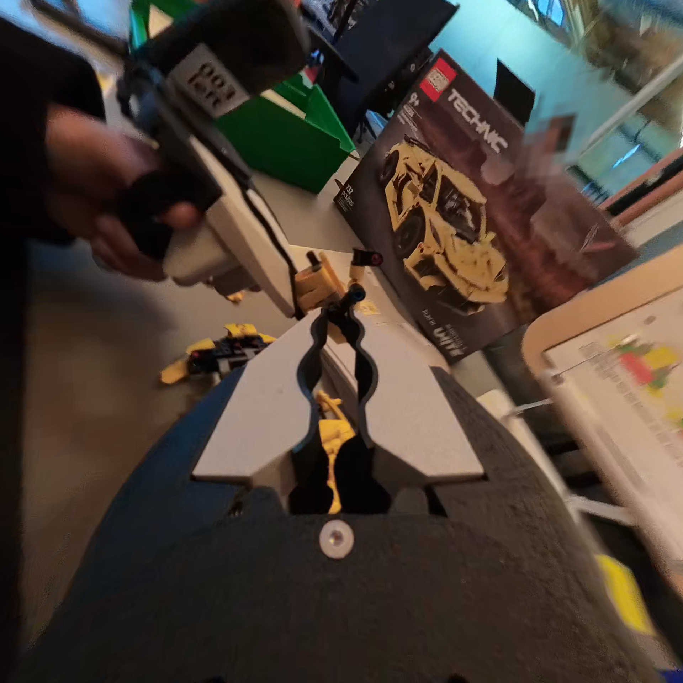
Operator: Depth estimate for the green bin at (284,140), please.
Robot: Roughly 16.8 inches.
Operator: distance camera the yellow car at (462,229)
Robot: Roughly 16.7 inches.
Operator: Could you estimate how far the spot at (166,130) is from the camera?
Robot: Roughly 5.2 inches.
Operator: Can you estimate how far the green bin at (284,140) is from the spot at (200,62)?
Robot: Roughly 11.6 inches.
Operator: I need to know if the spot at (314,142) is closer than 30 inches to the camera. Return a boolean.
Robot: True
